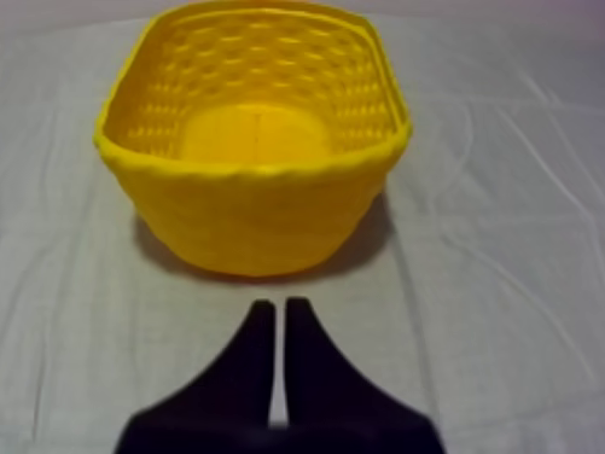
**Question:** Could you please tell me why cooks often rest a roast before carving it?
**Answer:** Resting a roast helps it keep more of its juices when it is carved.

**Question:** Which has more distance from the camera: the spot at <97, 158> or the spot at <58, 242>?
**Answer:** the spot at <97, 158>

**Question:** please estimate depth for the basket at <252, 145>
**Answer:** ~386 millimeters

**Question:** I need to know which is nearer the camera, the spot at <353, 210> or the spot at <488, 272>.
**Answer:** the spot at <353, 210>

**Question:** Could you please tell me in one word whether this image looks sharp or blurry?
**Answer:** Blurry

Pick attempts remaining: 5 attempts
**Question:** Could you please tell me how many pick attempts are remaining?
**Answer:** There are 5 attempts remaining.

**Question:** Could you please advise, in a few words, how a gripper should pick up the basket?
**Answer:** Gently pinch it by the rim.

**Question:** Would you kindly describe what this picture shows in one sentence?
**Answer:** An empty yellow woven-style basket sits on a wrinkled pale sheet, with the dark fingers of a gripper in the foreground.

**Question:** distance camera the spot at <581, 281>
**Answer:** ~312 millimeters

